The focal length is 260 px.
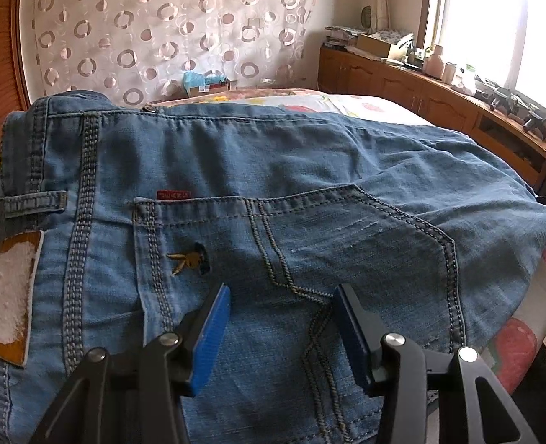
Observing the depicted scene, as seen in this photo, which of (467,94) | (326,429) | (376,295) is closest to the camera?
(326,429)

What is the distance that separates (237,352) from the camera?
99 millimetres

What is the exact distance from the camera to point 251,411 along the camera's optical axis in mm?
83

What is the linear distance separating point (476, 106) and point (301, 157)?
1.30 meters

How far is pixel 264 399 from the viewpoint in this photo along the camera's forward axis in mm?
87

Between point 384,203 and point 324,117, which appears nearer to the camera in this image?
point 384,203

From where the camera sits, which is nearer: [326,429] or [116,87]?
[326,429]

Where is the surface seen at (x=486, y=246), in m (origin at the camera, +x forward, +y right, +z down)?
(0.115, 0.129, 0.014)

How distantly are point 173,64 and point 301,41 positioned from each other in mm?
1030

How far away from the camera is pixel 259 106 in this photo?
0.650 ft

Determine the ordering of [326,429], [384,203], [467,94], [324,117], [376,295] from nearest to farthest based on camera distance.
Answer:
[326,429]
[376,295]
[384,203]
[324,117]
[467,94]

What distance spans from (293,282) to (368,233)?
49mm

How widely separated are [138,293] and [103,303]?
0.02 metres

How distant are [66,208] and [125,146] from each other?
5.1cm

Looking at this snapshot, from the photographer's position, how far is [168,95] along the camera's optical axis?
1677 millimetres

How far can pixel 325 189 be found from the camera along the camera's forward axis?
154 millimetres

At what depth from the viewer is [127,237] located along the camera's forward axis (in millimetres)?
120

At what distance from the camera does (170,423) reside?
42 mm

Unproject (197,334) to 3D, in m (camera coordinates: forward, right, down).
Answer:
(0.077, -0.025, 0.037)

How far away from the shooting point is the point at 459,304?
0.10m

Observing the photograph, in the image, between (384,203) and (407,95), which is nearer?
(384,203)

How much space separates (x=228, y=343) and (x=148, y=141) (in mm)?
125

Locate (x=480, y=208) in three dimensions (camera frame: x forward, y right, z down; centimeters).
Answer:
(13.6, 14.3, -1.0)
